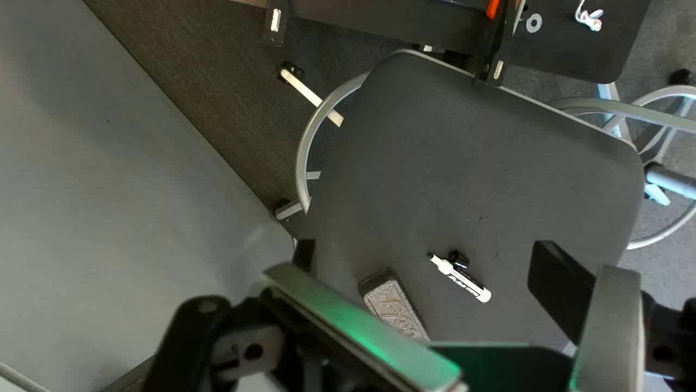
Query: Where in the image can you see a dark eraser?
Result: [393, 308]
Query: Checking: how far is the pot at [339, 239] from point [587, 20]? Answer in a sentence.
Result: There isn't a pot in this view.
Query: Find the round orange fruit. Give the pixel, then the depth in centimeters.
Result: I can't answer that: there isn't a round orange fruit in the photo.
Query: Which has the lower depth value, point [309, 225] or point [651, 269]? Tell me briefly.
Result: Should be point [309, 225].
